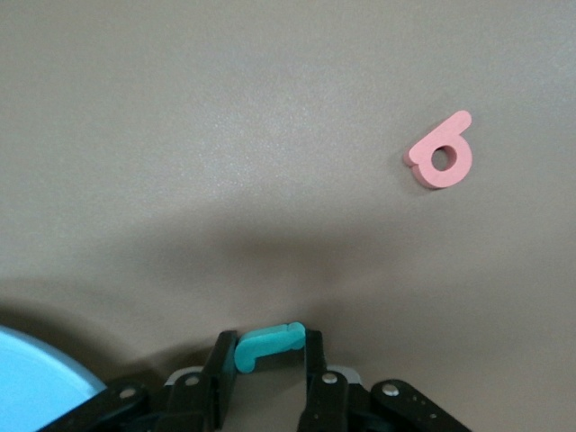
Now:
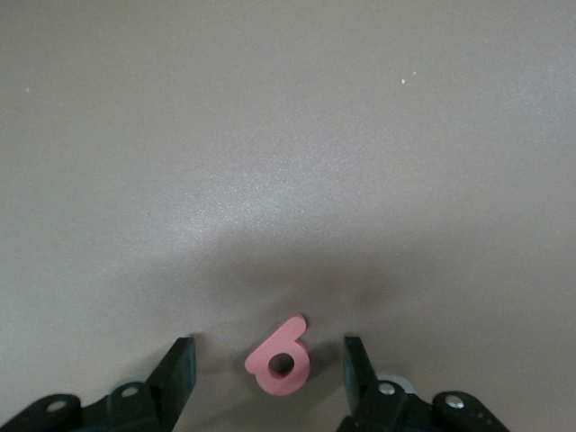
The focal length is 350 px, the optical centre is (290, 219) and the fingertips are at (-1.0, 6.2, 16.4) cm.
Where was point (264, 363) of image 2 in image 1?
[428, 153]
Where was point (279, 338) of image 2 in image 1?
[444, 130]
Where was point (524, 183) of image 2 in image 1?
out of view
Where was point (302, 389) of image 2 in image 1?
[463, 182]
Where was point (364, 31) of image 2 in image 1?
out of view
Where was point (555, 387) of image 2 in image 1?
out of view
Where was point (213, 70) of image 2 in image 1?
out of view
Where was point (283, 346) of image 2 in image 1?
[448, 139]
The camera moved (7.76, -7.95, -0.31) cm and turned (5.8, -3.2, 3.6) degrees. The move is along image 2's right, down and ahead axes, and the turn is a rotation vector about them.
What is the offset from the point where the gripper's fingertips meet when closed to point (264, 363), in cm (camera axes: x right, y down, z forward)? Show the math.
Same point in image 1: (428, 153)
Lens distortion: small
With the camera's turn undone = (428, 153) rotated by (-5.8, 3.2, -3.6) degrees = (445, 179)
Parallax in y = 179 - 363 = -184 px
Pixels from centre = 179 - 219 = -40 px
Depth = (focal length · move down - pixels from centre · move ahead) / parallax = (350 · (-7.95) - (-40) · (-0.31)) / (-184) = (-2782.5 - 12.4) / (-184) = -2794.9 / (-184) = 15.2 cm
Right of the camera = (x - centre x) · depth / focal length = (264 - 290) · 15.2 / 350 = -1.1 cm
Down from the camera = (y - centre y) · depth / focal length = (363 - 219) · 15.2 / 350 = 6.3 cm
Offset = (right, down, depth) - fingertips = (-1.1, 6.3, 15.2) - (-1.0, 6.2, 16.4) = (-0.1, 0.1, -1.2) cm
Between the fingers? yes
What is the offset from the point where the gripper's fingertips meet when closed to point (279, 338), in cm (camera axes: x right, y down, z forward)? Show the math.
Same point in image 1: (444, 130)
Lens distortion: small
With the camera's turn undone = (444, 130) rotated by (-5.8, 3.2, -3.6) degrees = (459, 155)
Parallax in y = 155 - 338 = -183 px
Pixels from centre = 155 - 219 = -64 px
Depth = (focal length · move down - pixels from centre · move ahead) / parallax = (350 · (-7.95) - (-64) · (-0.31)) / (-183) = (-2782.5 - 19.84) / (-183) = -2802.34 / (-183) = 15.3 cm
Right of the camera = (x - centre x) · depth / focal length = (279 - 290) · 15.3 / 350 = -0.5 cm
Down from the camera = (y - centre y) · depth / focal length = (338 - 219) · 15.3 / 350 = 5.2 cm
Offset = (right, down, depth) - fingertips = (-0.5, 5.2, 15.3) - (-1.0, 6.2, 16.4) = (0.5, -1.0, -1.1) cm
Between the fingers? maybe
